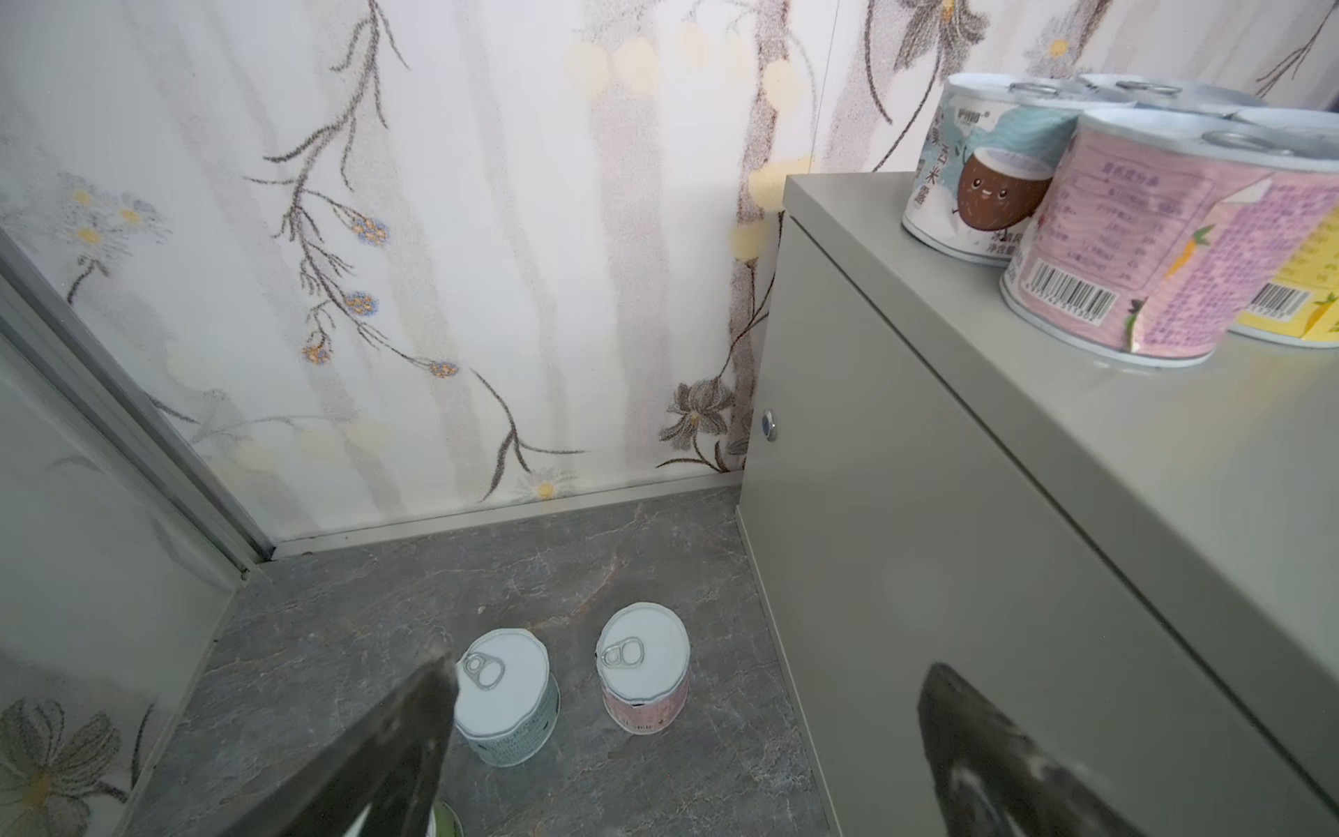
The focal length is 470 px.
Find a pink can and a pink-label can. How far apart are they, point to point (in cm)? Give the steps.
Pink can: at (644, 637), depth ≈ 38.1 cm
Pink-label can: at (1183, 201), depth ≈ 14.2 cm
Offset across the image ≈ 29.6 cm
Depth offset = 38.1 - 14.2 = 23.9 cm
Distance = √(offset across the image² + depth offset²) = √(29.6² + 23.9²) = 38.0 cm
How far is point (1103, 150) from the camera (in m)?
0.155
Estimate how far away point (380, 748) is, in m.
0.073
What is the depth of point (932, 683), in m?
0.089
